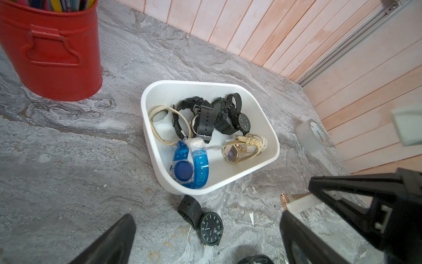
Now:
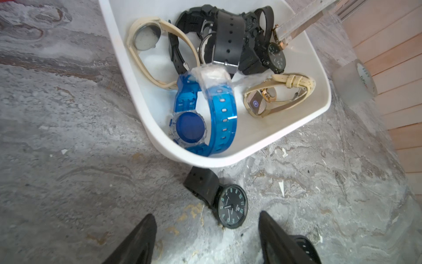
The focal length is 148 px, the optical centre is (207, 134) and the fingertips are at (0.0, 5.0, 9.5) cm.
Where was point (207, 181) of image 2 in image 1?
[192, 206]
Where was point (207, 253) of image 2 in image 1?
out of view
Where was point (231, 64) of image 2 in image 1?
[207, 136]
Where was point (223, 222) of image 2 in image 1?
[203, 240]
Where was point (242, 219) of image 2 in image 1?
[218, 239]
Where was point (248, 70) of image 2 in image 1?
[224, 131]
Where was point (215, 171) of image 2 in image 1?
[199, 201]
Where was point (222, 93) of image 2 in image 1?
[201, 154]
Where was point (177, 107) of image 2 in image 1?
[175, 158]
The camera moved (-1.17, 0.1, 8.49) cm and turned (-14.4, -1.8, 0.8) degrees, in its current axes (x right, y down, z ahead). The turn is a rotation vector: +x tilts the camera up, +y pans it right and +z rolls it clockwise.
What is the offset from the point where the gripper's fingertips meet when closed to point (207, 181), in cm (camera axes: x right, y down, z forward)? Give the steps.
In image 1: (192, 206)
Lens distortion: small, but non-square pixels can throw off triangulation
Depth by eye ≈ 11.9 cm
Right of the camera ≈ 0.0 cm
Down from the camera ≈ 3.5 cm
Offset = (right, down, depth) - fingertips = (0.0, 3.5, 11.9) - (0.0, 5.0, 9.5) = (0.0, -1.5, 2.4) cm
Is that point where the fingertips would close? no
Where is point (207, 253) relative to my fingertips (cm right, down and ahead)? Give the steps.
In image 1: out of view, so can't triangulate
Depth by eye ≈ 13.8 cm
Right of the camera ≈ 0.0 cm
Down from the camera ≈ 10.4 cm
Offset = (right, down, depth) - fingertips = (0.0, 10.4, 13.8) - (0.0, 5.0, 9.5) = (0.0, 5.4, 4.3) cm
Is that point where the fingertips would close? no
